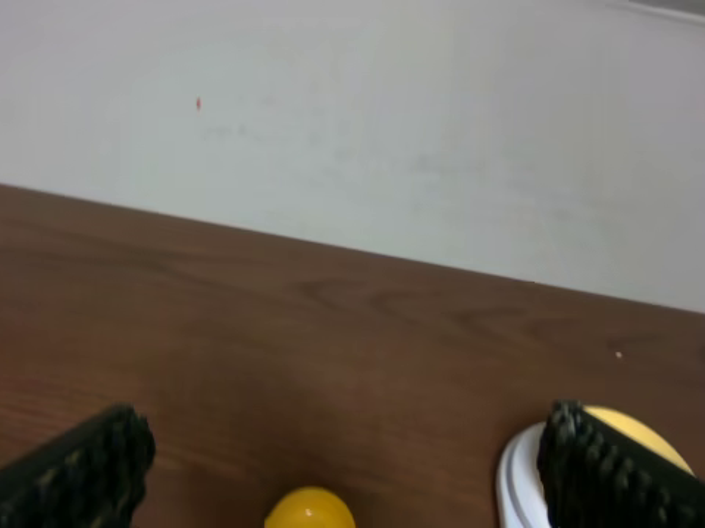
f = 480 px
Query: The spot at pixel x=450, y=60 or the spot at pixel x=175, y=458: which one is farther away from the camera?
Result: spot at pixel x=450, y=60
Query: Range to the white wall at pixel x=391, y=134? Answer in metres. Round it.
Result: 0.57
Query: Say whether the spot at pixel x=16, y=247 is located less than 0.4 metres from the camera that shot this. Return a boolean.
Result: false
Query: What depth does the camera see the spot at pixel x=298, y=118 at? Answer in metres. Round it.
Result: 0.56
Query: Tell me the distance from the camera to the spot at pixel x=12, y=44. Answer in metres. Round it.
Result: 0.53
